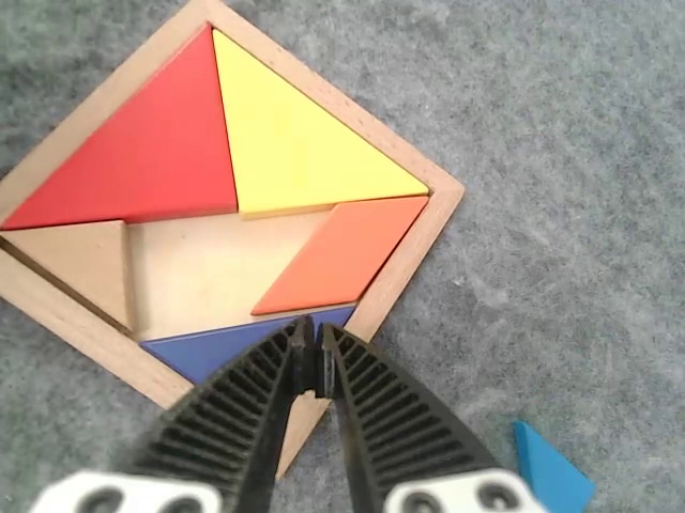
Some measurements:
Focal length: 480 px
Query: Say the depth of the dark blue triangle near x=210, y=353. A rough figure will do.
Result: 15cm.
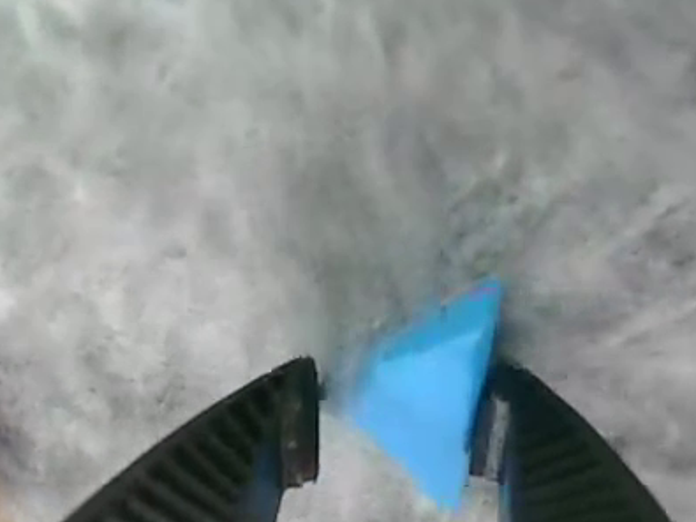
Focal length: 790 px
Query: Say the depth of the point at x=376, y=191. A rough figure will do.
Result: 11cm.
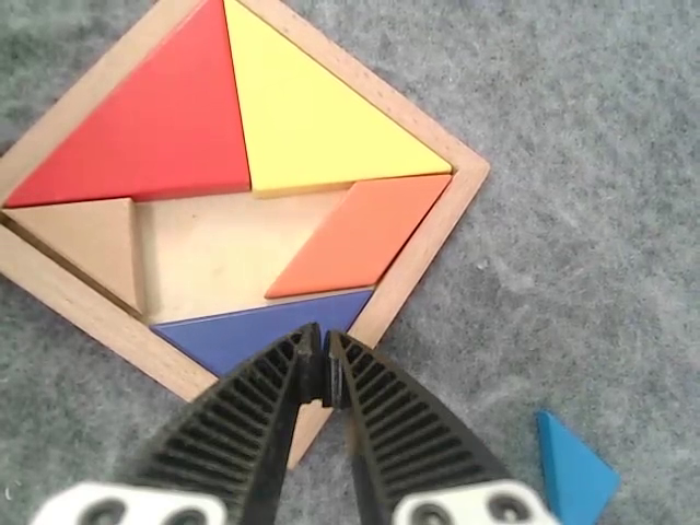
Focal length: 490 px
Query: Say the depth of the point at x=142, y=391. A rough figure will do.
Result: 15cm.
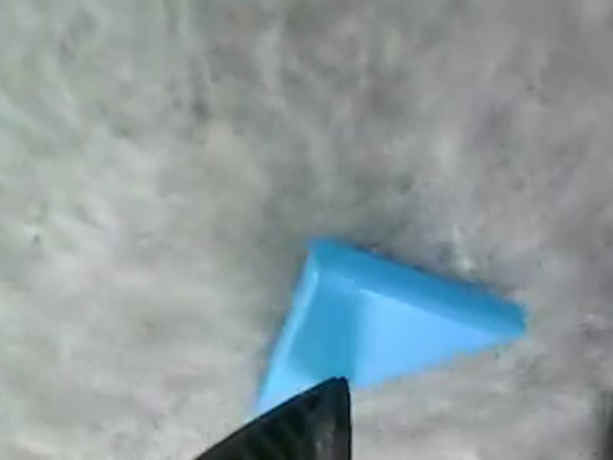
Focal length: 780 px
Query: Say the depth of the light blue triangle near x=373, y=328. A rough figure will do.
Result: 12cm.
